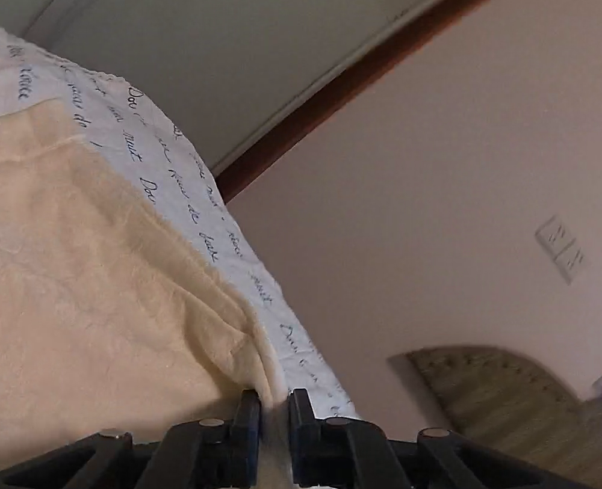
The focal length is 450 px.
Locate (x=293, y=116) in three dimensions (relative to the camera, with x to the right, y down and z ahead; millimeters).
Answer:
(-21, -409, 1394)

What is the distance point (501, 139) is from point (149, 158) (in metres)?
1.108

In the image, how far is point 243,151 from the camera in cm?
142.6

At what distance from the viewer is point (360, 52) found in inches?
51.42

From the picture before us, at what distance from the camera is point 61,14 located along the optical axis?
64.8cm

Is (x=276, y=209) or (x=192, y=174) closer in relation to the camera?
(x=192, y=174)

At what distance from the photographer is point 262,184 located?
4.769ft

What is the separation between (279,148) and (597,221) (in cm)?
99.3

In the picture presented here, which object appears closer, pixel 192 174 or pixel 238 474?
pixel 238 474

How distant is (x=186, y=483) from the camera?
62mm

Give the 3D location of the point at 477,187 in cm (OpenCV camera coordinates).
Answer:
(50.3, -17.1, 121.7)

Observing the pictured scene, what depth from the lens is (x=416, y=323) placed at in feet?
3.943

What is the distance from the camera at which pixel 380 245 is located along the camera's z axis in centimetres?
128.3

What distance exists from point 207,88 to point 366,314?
0.753 m

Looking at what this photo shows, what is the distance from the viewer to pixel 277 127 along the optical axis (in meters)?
1.405

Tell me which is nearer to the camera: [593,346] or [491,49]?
[593,346]

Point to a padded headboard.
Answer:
(508,403)

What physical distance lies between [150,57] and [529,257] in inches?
42.51

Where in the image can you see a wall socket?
(562,246)
